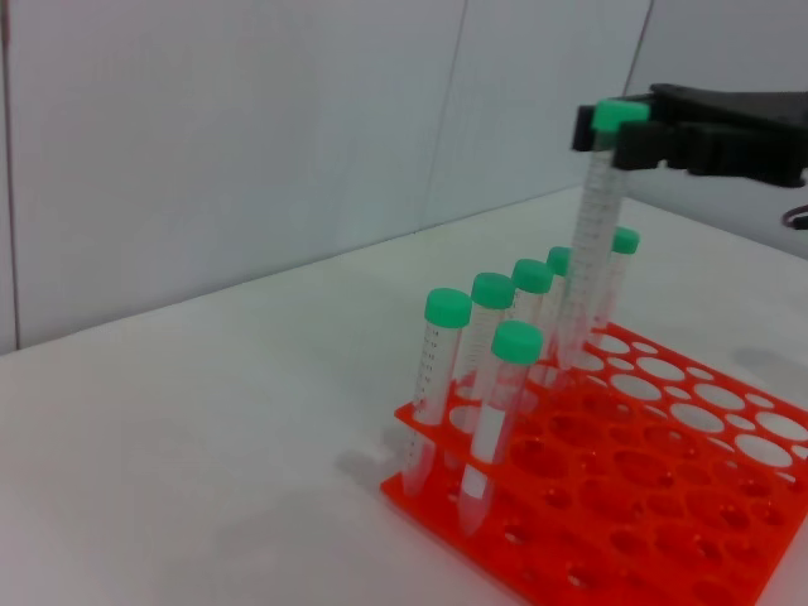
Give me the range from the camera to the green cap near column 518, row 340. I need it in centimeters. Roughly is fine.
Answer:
32 cm
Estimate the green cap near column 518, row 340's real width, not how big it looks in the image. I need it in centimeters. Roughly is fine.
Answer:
2 cm
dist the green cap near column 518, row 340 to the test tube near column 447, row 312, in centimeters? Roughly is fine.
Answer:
3 cm
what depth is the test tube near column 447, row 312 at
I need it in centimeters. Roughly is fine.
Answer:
34 cm
